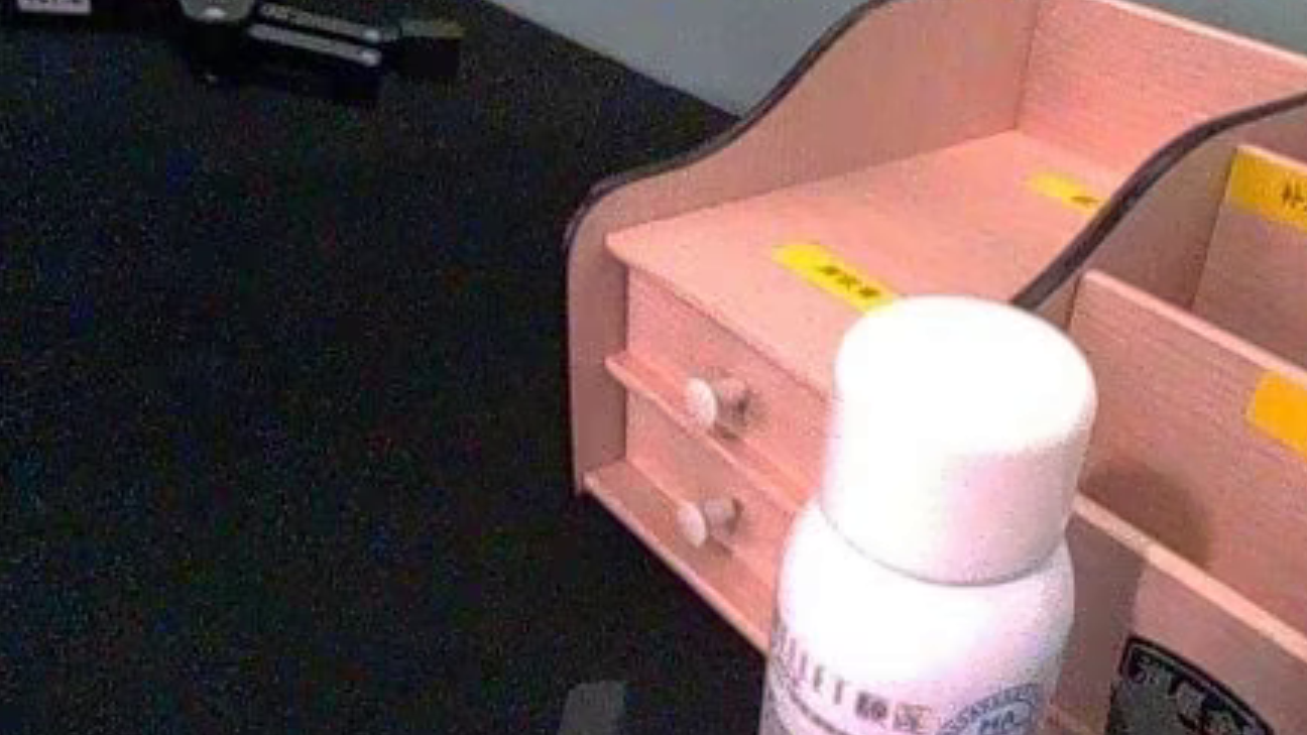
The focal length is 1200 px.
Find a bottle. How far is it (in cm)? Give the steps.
Position in the image: (924, 612)
Endpoints: (776, 625), (1058, 666)
Size in the image = √((1058 - 776)² + (666 - 625)²) = 285 px
Real size ≈ 4.0 cm
Depth = focal length · real size / size in the image = 1200 · 4.0 / 285 = 16.8 cm
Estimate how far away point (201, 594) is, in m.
0.305
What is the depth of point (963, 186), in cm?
37.3
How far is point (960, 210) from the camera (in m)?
0.357
